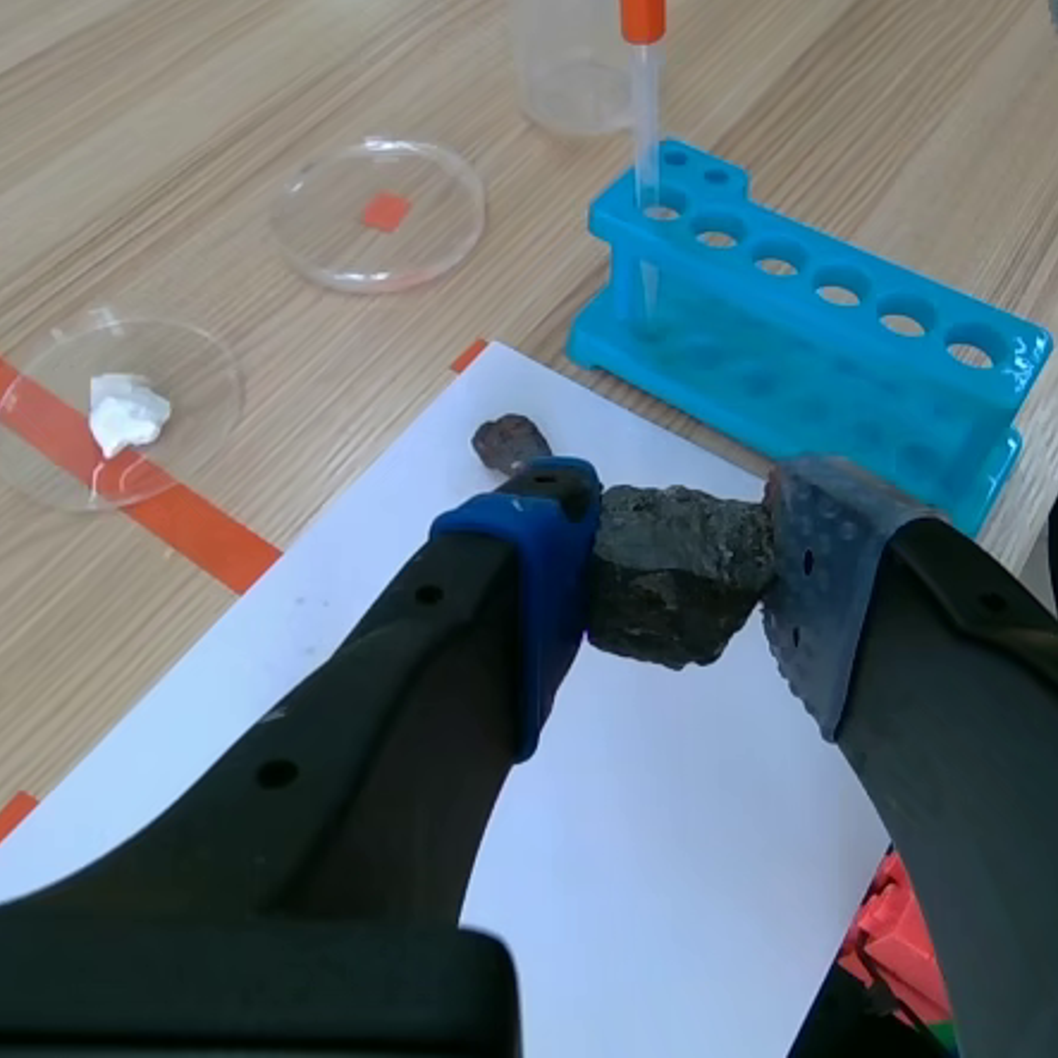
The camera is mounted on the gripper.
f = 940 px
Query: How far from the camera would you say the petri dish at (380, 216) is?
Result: That's 41 centimetres.
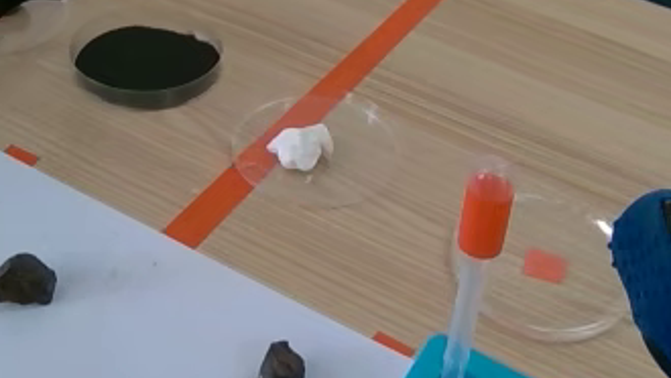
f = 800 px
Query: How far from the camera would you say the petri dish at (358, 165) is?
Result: That's 43 centimetres.
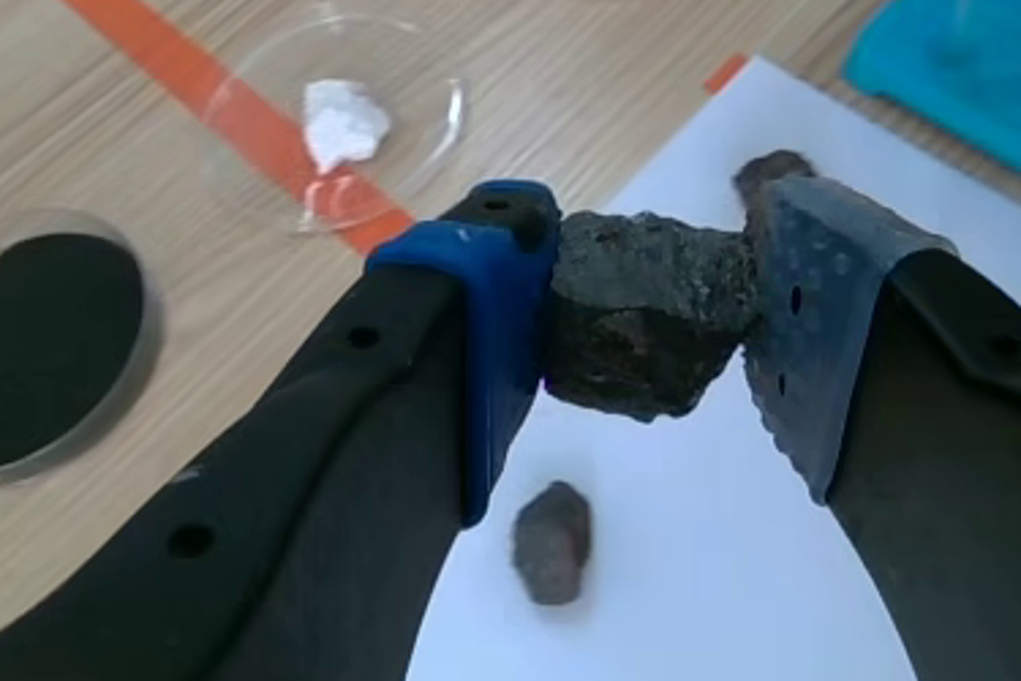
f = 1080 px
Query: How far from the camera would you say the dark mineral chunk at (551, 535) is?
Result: That's 26 centimetres.
